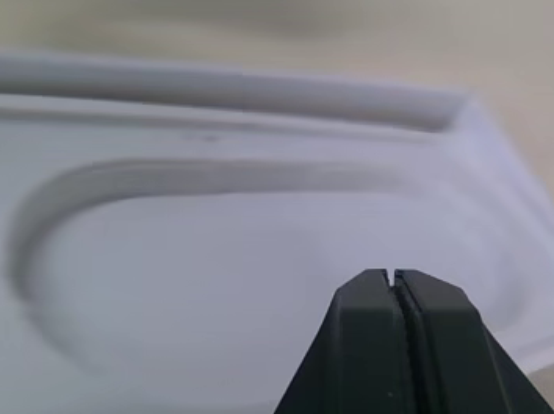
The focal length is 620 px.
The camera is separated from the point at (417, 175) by 17 centimeters.
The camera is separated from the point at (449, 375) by 6 centimeters.
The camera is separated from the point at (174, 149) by 14 centimeters.
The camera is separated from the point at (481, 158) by 19 centimeters.
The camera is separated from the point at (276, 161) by 15 centimeters.
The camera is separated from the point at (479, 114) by 20 centimeters.
